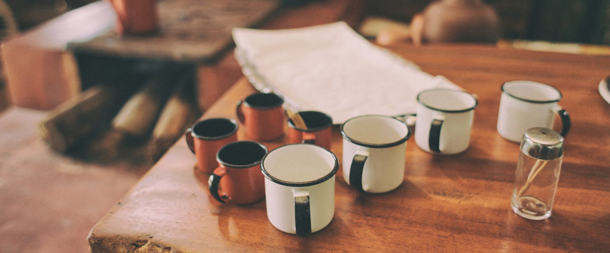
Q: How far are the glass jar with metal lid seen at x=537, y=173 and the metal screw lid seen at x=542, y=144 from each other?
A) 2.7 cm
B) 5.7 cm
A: B
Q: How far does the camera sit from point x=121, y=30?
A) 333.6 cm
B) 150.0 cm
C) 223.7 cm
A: B
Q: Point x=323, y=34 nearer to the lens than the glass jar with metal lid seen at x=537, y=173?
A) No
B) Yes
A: A
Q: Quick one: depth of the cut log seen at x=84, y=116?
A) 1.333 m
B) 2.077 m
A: A
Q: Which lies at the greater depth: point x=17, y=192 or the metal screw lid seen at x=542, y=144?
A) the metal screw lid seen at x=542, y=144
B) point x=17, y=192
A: B
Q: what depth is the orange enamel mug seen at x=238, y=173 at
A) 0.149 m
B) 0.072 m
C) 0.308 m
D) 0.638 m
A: D
